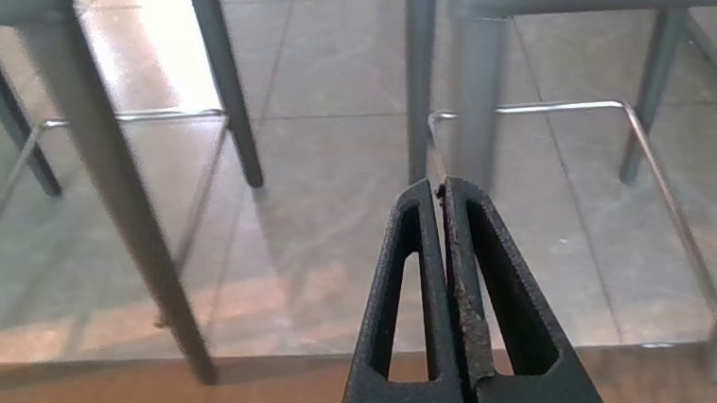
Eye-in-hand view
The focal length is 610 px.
Not the pixel distance, the real one: how far is the spot at pixel (80, 218) from the spot at pixel (471, 120)? Give it in centimeters. Answer in a sentence.
=> The actual distance between the spot at pixel (80, 218) and the spot at pixel (471, 120) is close to 85.3 cm.
Not the pixel distance, the real one: how far is the spot at pixel (584, 256) from the spot at pixel (81, 78)? Give it in centimeters. Answer in a sentence.
=> The actual distance between the spot at pixel (584, 256) and the spot at pixel (81, 78) is close to 75.5 cm.
Not the pixel distance, the real one: how far is the spot at pixel (530, 30) from the spot at pixel (268, 103)? Give it in centimeters. Answer in a sentence.
=> The actual distance between the spot at pixel (530, 30) and the spot at pixel (268, 103) is close to 69.8 cm.
whats closer to the camera the spot at pixel (228, 181) or the spot at pixel (81, 78)
Answer in a sentence.
=> Between the spot at pixel (228, 181) and the spot at pixel (81, 78), the lens is nearest to the spot at pixel (81, 78).
Tell me the distance from the viewpoint to the spot at pixel (530, 30). Give it in centimeters. Answer in a sentence.
=> Measured from the camera, the spot at pixel (530, 30) is 154.5 cm away.
Nearer to camera: the spot at pixel (471, 120), or the spot at pixel (268, 103)? Answer in a sentence.
=> The nearer to the camera, of the spot at pixel (471, 120) and the spot at pixel (268, 103), is the spot at pixel (471, 120).
What's the camera depth reading for the spot at pixel (80, 218)? Give it in centimeters. Answer in a sentence.
=> The spot at pixel (80, 218) is at a depth of 112.2 cm.
What's the depth to the spot at pixel (584, 256)? Give it in centimeters. Answer in a sentence.
=> The spot at pixel (584, 256) has a depth from the camera of 95.6 cm.
